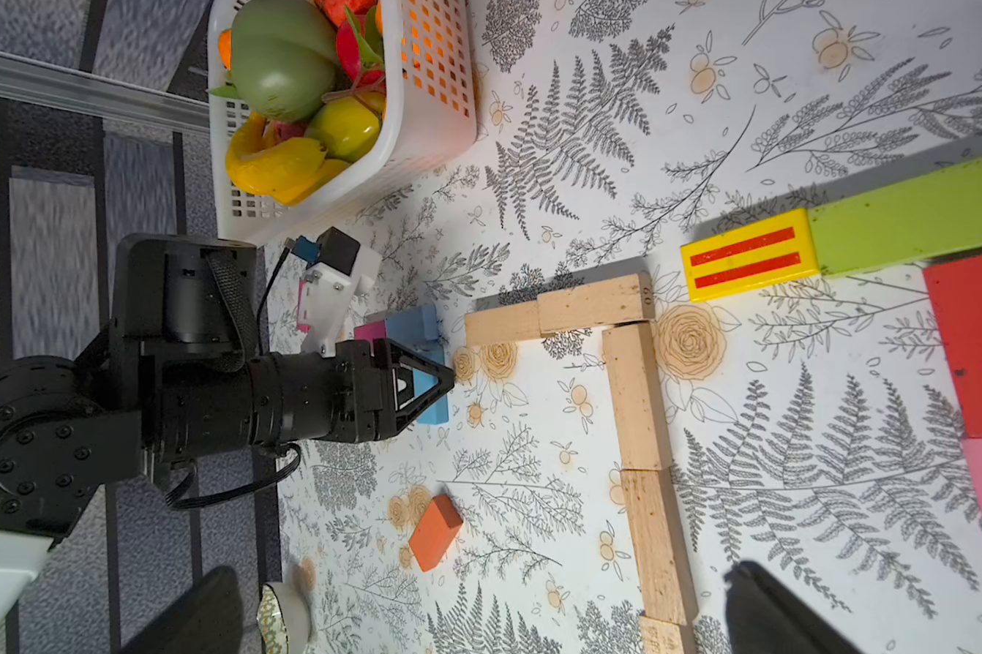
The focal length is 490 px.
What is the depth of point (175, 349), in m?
0.278
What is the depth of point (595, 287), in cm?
29.7
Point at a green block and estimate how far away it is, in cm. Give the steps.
Position in the image: (947, 211)
Opposite edges: (905, 181), (925, 258)
Size in the image = √((925 - 905)² + (258 - 181)²) = 80 px
Physical size ≈ 2.9 cm
Depth = focal length × physical size / size in the image = 490 × 2.9 / 80 = 17.8 cm
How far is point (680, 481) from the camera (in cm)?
27.5
